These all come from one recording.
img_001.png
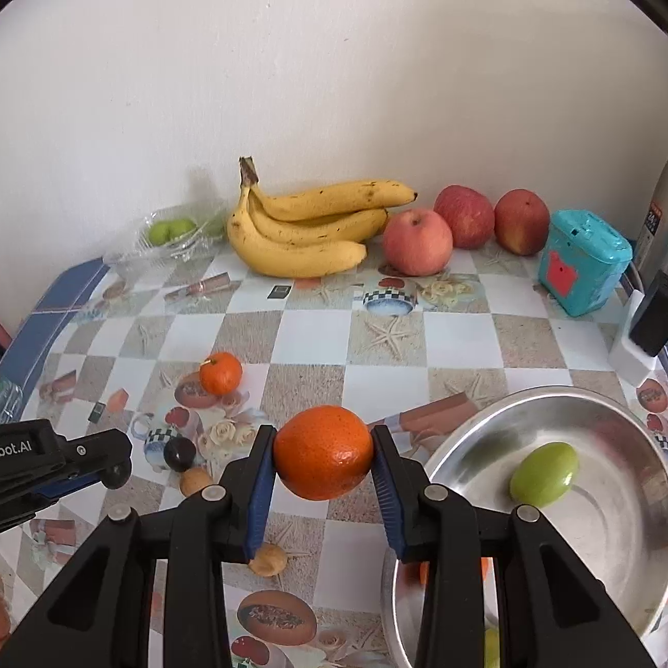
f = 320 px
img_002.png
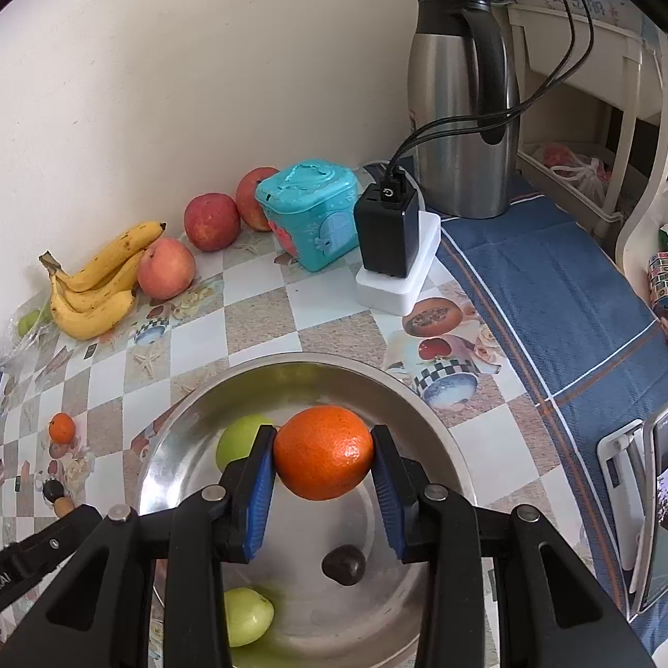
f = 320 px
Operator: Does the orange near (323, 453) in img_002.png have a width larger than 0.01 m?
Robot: yep
